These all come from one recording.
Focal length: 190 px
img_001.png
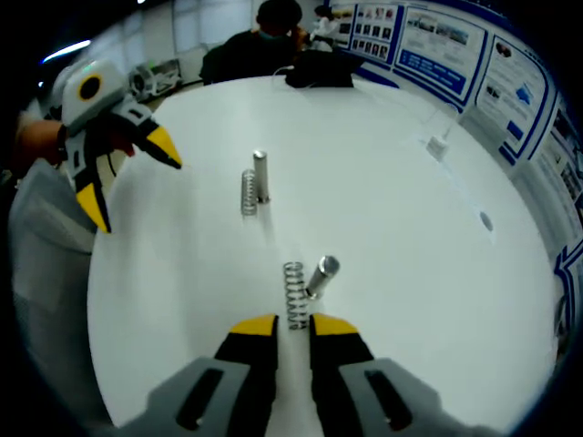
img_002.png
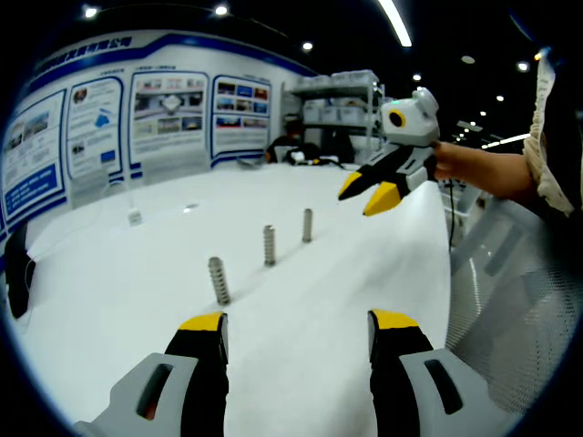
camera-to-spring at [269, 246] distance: 26 cm.
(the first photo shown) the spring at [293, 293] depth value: 14 cm.
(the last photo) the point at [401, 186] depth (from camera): 20 cm.
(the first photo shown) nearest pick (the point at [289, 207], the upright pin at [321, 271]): The upright pin at [321, 271].
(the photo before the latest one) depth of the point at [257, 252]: 16 cm.
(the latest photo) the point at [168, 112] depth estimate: 148 cm.
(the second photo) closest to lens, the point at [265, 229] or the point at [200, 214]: The point at [265, 229].
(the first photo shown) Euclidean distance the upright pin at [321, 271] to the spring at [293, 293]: 6 cm.
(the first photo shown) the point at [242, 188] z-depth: 19 cm.
